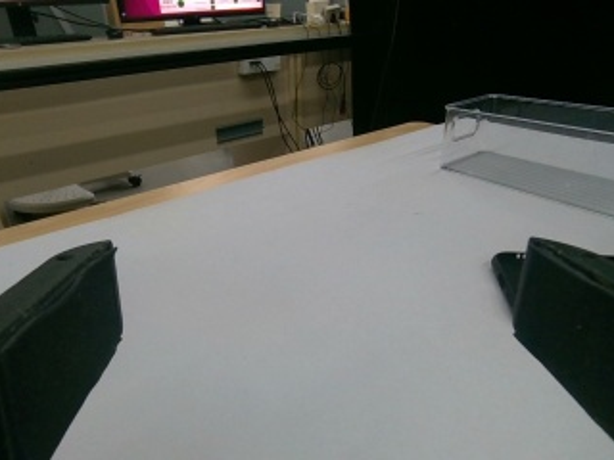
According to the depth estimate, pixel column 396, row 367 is 234 millimeters from the camera.
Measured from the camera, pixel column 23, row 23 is 1470 millimeters away.
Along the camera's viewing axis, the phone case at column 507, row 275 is 297 millimeters out.
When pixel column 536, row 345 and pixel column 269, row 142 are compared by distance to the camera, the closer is pixel column 536, row 345.
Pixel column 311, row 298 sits 289 millimeters from the camera.
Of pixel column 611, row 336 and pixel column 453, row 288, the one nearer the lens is pixel column 611, row 336.
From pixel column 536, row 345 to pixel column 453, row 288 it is 216 millimeters.
